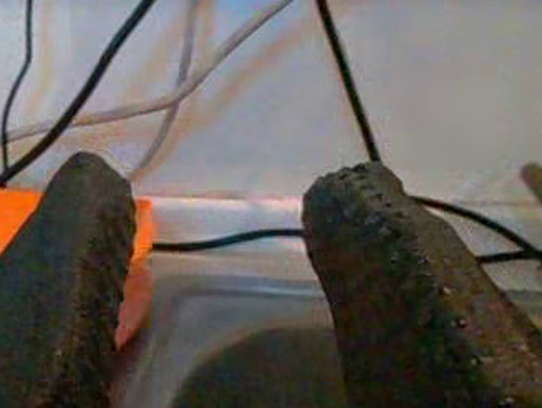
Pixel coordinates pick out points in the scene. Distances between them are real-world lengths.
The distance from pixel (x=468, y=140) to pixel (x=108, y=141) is 25.7 centimeters.
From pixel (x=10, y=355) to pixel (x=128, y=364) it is 28.5 centimeters.
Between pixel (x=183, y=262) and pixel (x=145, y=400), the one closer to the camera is pixel (x=145, y=400).
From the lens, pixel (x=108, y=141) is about 48.4 centimeters away.
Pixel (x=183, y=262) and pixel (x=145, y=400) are 16.4 centimeters apart.
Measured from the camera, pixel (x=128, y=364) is 33.5 centimeters away.
